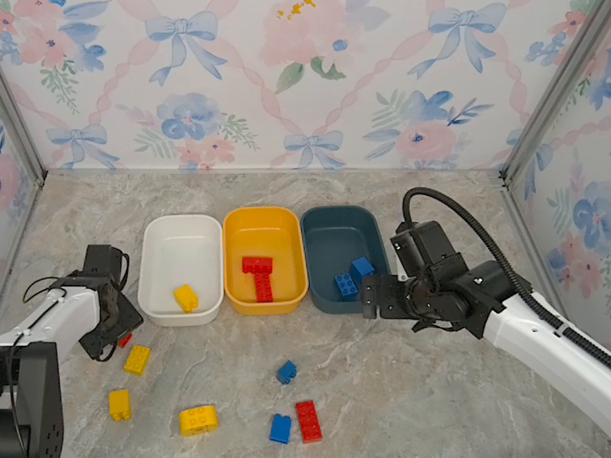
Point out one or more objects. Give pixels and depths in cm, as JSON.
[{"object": "yellow lego brick", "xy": [119, 402], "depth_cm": 85.7}, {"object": "red lego brick", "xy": [250, 264], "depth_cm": 103.3}, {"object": "large yellow lego brick", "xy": [198, 420], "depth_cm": 82.0}, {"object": "blue lego brick", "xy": [280, 432], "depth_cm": 83.6}, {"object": "small blue lego brick", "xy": [288, 370], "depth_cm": 89.3}]
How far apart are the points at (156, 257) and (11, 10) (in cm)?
56.0
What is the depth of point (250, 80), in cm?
107.4
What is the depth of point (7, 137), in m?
1.131
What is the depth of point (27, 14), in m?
0.946
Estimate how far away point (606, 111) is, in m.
0.958
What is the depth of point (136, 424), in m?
0.851
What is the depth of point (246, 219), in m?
1.066
